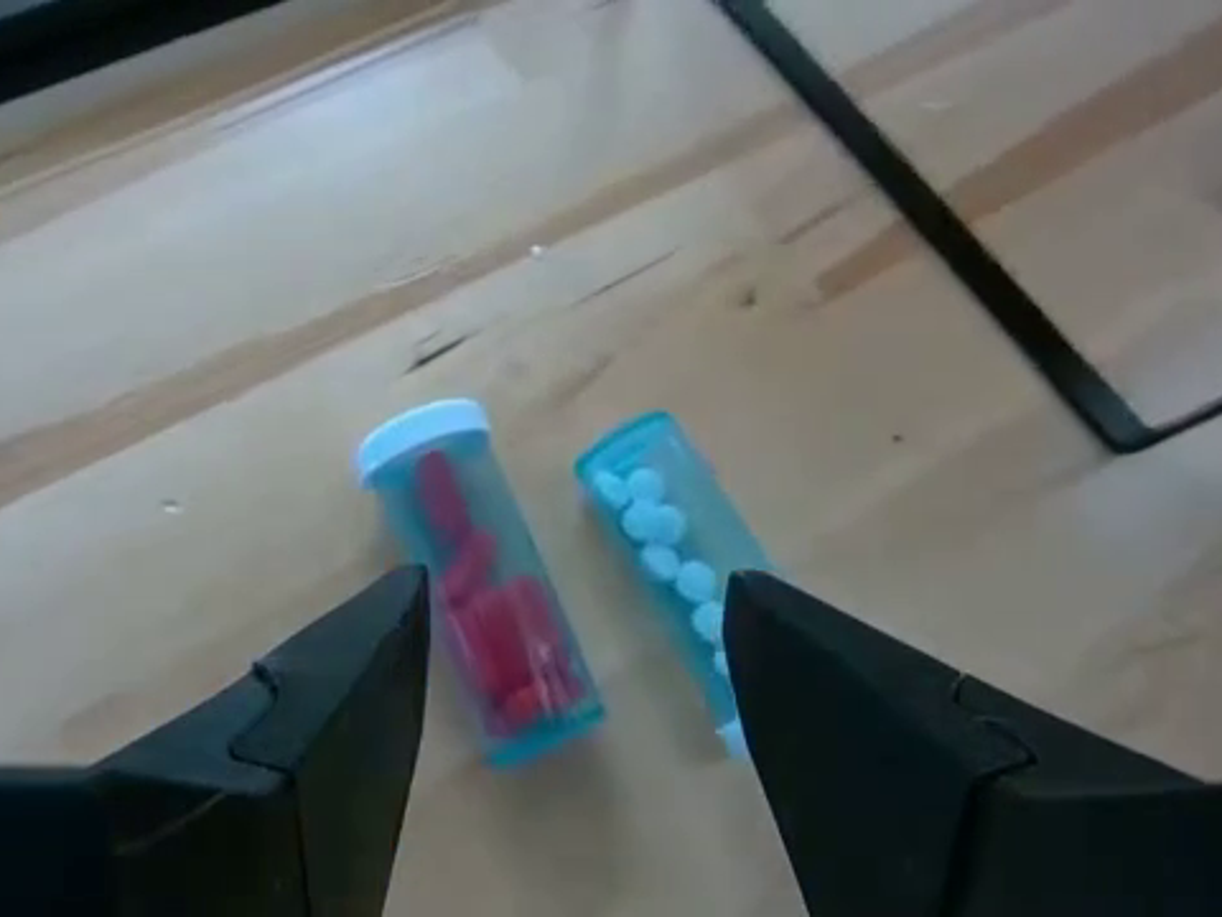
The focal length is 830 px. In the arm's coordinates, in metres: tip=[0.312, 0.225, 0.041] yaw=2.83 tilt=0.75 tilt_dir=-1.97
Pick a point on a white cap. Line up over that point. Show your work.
White cap: pixel (446, 419)
Where the gripper would land: (557, 658)
Offset right in the image ≈ -0.021 m
Offset up in the image ≈ 0.045 m
Image right, in the arm's axes = (cos(yaw), sin(yaw)) = (cos(2.83), sin(2.83)) = (-0.952, 0.307)
Image up, in the arm's axes = (-sin(yaw), cos(yaw)) = (-0.307, -0.952)
Move = offset right × image right + offset up × image up = -0.021 × (-0.952, 0.307) + 0.045 × (-0.307, -0.952) = (0.006, -0.049) m
New position = tip + move = (0.312, 0.225) + (0.006, -0.049) = (0.318, 0.176) m
Distance to move = √(0.006² + (-0.049)²) = 0.049 m
Lined up to begin with (within 0.02 m)? 0.049 ≥ 0.02, so no
